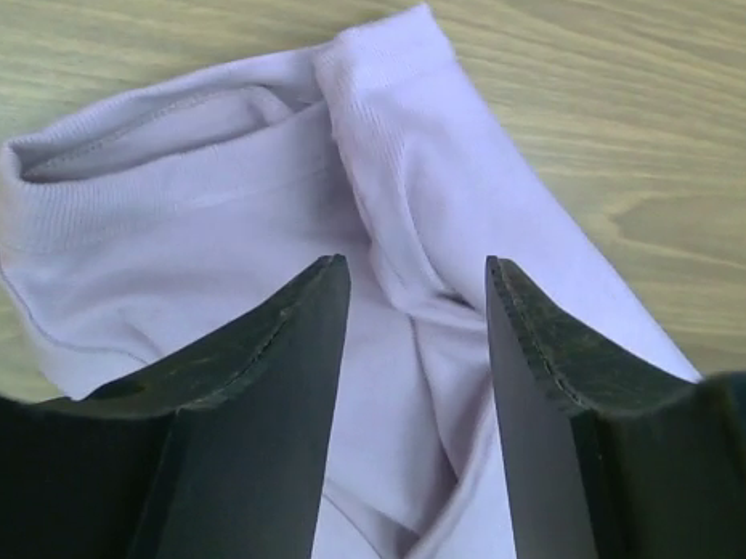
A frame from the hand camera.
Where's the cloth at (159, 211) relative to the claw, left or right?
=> left
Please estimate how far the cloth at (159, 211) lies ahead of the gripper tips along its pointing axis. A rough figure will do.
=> 6 cm
